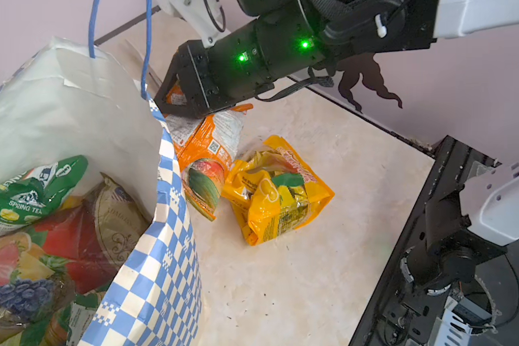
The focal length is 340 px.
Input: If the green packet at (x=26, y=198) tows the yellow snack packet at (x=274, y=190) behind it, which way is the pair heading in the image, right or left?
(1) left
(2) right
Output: (1)
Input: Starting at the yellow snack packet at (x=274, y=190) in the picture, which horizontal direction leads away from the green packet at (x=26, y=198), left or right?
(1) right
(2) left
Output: (1)
